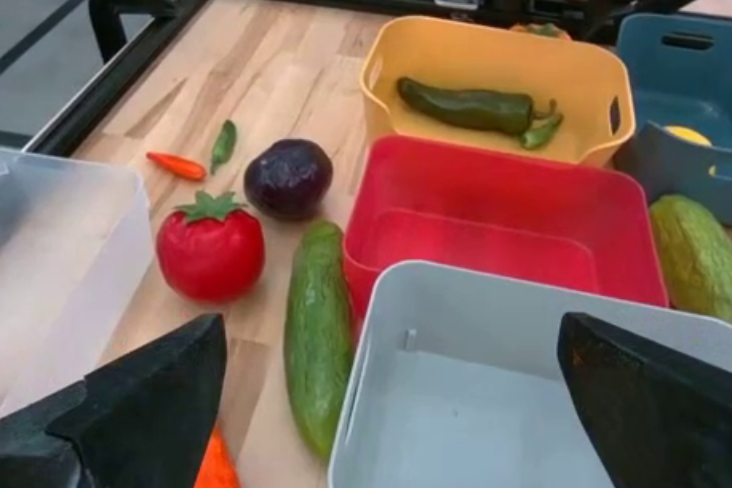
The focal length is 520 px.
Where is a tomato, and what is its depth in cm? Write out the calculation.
Pixel: (210, 245)
Endpoints: (174, 211), (247, 289)
Size in pixels = √((247 - 174)² + (289 - 211)²) = 107 px
Actual size ≈ 6.6 cm
Distance = focal length · actual size / size in pixels = 520 · 6.6 / 107 = 32.1 cm
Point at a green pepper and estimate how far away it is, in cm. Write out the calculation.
Pixel: (480, 109)
Endpoints: (402, 98), (541, 117)
Size in pixels = √((541 - 402)² + (117 - 98)²) = 140 px
Actual size ≈ 13.1 cm
Distance = focal length · actual size / size in pixels = 520 · 13.1 / 140 = 48.7 cm
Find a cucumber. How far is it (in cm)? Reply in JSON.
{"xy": [317, 325], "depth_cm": 29.6}
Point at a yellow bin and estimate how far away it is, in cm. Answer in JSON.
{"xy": [456, 55], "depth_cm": 48.5}
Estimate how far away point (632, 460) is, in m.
0.084
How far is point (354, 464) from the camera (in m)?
0.268
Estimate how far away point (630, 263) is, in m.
0.338
